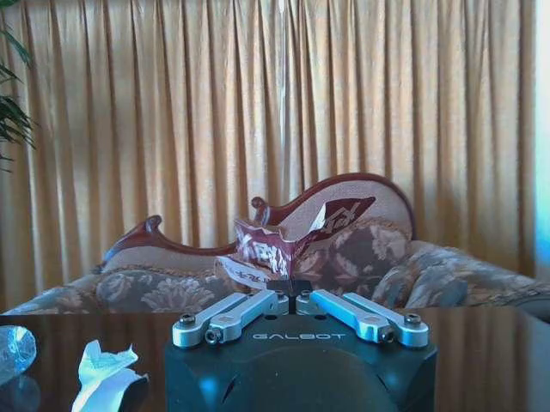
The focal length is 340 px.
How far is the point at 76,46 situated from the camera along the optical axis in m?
2.277

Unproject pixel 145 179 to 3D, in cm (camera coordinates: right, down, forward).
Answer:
(-87.5, -19.8, 233.6)

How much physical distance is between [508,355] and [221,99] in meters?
2.161

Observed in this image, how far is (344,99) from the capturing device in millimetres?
2277

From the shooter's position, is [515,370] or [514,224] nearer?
[515,370]

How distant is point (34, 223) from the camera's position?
7.685 feet

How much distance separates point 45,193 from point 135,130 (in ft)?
2.564

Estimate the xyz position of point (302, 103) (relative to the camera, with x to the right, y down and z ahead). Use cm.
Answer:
(21.1, -70.7, 226.7)

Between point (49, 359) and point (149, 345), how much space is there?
0.127 metres

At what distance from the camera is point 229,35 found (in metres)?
2.246

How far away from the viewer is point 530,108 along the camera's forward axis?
2175 millimetres

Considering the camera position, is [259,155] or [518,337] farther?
[259,155]

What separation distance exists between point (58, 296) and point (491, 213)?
2.584 m

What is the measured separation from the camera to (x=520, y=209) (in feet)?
7.328

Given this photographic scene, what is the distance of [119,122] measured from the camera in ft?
7.565

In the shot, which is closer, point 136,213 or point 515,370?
point 515,370

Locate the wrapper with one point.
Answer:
(276, 249)

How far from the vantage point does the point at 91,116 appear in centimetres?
230.5
